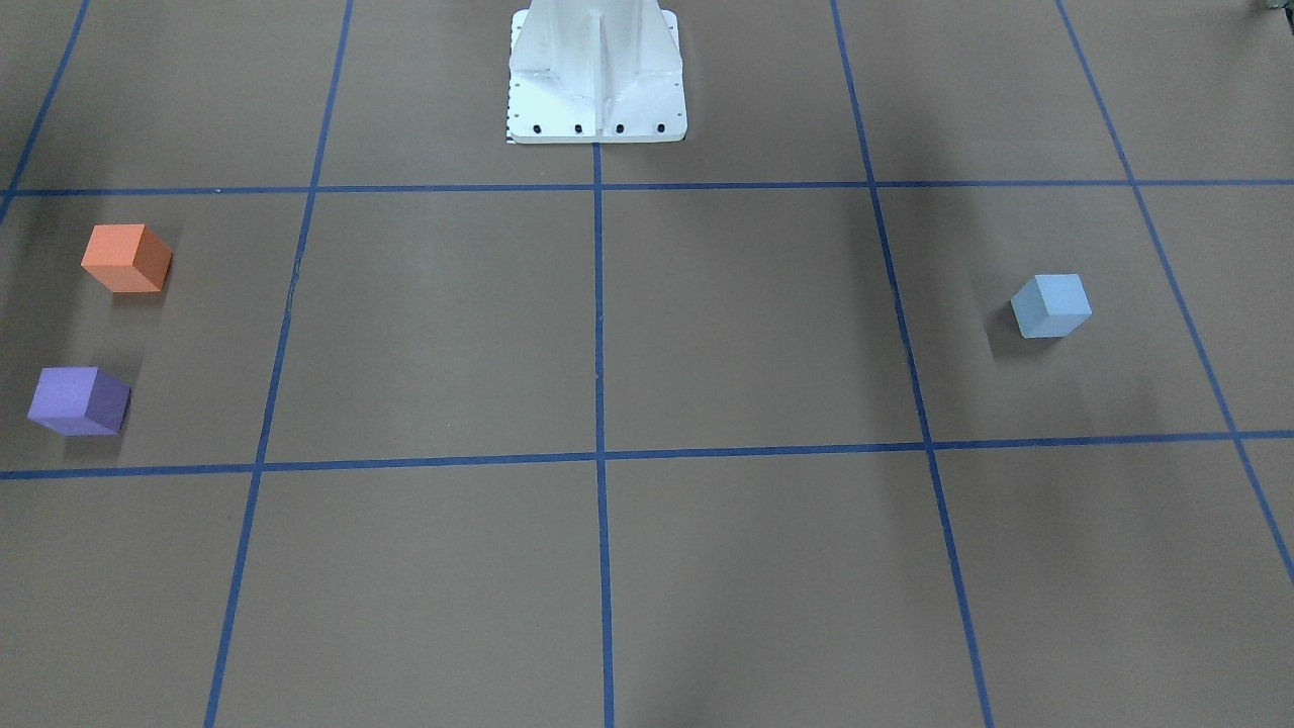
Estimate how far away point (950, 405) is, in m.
0.884
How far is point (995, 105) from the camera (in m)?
1.097
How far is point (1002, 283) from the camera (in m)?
0.963
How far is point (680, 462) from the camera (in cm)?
83.6
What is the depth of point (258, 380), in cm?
85.0
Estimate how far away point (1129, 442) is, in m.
0.877
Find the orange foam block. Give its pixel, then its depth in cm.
(122, 258), 84.2 cm
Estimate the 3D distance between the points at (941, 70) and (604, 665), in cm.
102.5
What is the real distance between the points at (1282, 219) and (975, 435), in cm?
62.8
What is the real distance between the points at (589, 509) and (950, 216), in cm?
66.6
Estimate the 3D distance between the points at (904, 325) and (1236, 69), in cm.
81.2
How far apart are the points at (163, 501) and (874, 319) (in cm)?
88.5
